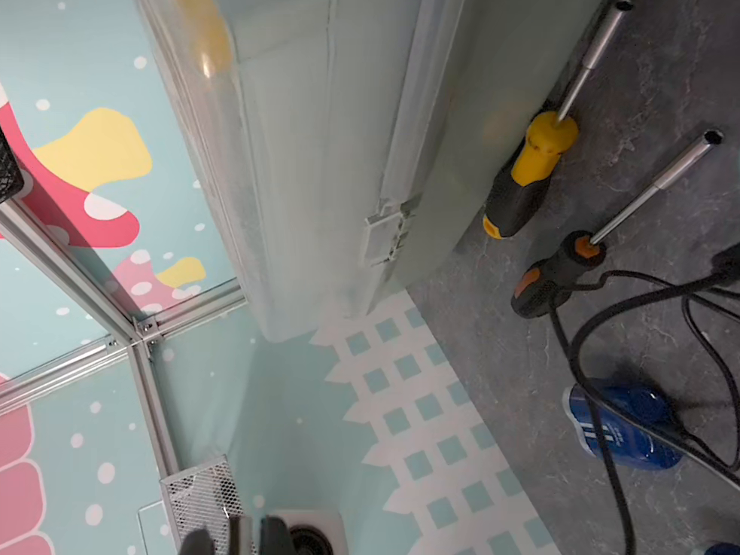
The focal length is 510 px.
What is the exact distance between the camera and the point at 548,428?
21.80 inches

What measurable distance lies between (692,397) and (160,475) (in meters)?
0.637

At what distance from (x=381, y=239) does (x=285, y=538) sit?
29.8cm

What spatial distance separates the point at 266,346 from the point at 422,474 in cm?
28.4

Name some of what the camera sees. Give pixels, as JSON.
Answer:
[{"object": "black charging cable", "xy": [615, 471]}]

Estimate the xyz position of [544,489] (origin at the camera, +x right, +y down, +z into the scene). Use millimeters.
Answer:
(177, 216, 621)

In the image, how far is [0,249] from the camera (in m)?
0.503

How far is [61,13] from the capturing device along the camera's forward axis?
35.4 cm

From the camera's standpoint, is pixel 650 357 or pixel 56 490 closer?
pixel 650 357

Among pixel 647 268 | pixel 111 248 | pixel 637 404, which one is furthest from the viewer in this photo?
pixel 111 248

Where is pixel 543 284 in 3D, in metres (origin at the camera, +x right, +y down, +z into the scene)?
(0.114, 0.005, 0.405)

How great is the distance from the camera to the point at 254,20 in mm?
194

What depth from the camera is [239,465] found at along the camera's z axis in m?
0.729

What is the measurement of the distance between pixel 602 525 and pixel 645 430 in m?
0.210

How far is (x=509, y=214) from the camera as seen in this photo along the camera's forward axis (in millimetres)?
406

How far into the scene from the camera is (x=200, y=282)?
0.778 m

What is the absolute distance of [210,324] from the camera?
2.675ft

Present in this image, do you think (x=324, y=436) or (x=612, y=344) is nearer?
(x=612, y=344)
